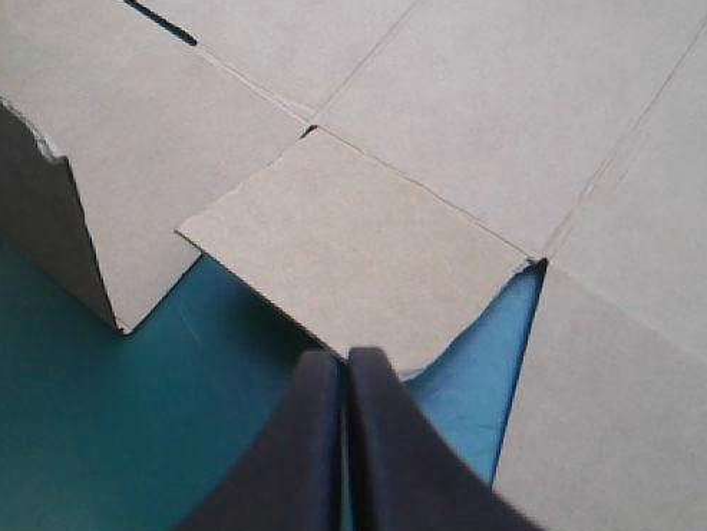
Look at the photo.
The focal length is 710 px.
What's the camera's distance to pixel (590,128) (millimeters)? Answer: 242 millimeters
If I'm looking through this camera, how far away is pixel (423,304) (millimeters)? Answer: 206 millimeters
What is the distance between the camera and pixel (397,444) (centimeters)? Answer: 8.7 centimeters
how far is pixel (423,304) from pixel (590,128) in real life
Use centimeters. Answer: 9.1 centimeters
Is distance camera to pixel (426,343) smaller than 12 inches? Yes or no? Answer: yes
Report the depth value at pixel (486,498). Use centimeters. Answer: 7.6 centimeters
